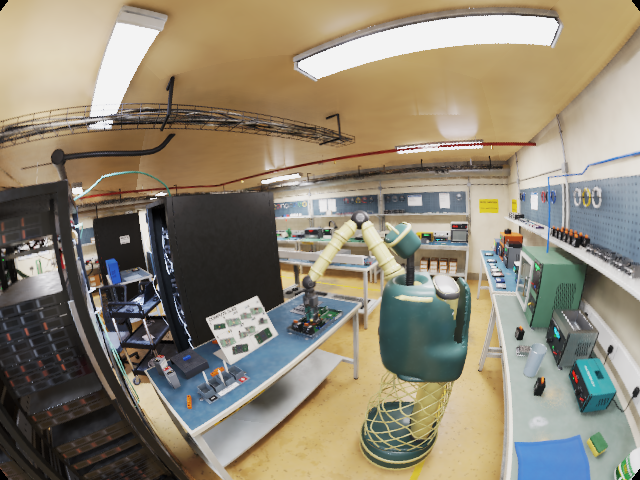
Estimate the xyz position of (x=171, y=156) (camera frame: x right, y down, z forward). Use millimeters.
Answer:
(-1765, -993, 2316)

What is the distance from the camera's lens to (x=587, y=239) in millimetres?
787

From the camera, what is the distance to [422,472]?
0.916 meters

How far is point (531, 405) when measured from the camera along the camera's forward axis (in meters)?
0.537

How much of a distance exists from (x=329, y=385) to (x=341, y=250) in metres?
2.104

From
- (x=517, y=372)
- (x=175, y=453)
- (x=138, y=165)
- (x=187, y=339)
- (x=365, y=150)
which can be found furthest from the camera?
(x=365, y=150)

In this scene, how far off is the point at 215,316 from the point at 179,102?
1361 millimetres

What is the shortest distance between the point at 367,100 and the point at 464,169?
10.820 ft

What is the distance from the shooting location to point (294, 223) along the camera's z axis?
6657mm

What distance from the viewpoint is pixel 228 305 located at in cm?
177.5

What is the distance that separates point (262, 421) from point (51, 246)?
5.990ft

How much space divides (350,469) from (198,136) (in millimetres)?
2975

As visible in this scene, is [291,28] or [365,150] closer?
[291,28]

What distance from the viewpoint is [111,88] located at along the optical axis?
2.093 feet

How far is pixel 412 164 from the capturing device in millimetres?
4609

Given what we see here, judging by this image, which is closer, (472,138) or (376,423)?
(376,423)

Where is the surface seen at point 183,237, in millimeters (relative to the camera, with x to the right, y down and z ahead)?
(-943, -17, 1452)

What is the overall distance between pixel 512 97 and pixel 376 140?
69.39 inches

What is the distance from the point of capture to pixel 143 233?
5.915 meters

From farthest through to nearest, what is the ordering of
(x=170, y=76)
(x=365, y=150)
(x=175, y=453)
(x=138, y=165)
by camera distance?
(x=365, y=150) > (x=138, y=165) > (x=175, y=453) > (x=170, y=76)

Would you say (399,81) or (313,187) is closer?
(399,81)

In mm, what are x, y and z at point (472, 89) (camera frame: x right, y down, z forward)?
(1031, -1017, 1141)

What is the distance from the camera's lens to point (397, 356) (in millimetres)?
980
